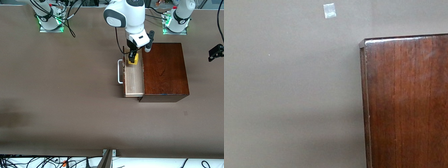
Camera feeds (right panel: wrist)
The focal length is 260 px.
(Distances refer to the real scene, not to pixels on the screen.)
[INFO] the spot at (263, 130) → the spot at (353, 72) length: 248 mm
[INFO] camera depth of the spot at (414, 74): 371 mm
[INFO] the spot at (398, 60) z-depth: 369 mm
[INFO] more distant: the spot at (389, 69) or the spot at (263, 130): the spot at (263, 130)
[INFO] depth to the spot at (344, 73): 584 mm
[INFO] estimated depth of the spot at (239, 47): 587 mm
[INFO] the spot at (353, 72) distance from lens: 582 mm
